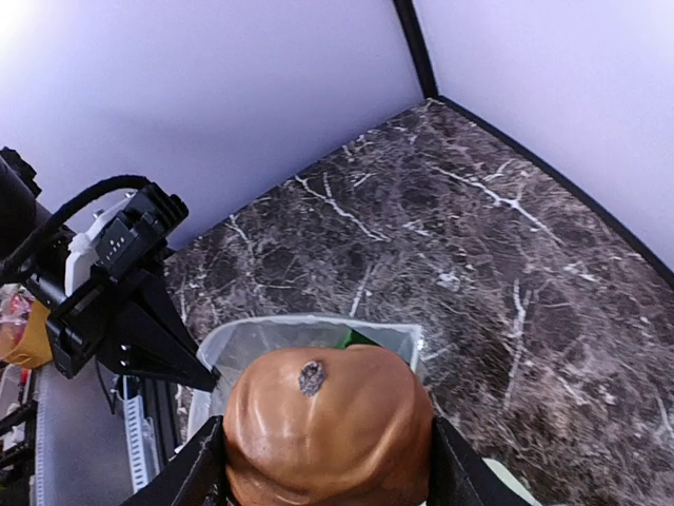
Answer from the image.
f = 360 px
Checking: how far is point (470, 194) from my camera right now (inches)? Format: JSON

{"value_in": 21.0}

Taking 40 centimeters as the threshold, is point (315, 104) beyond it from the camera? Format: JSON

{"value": true}

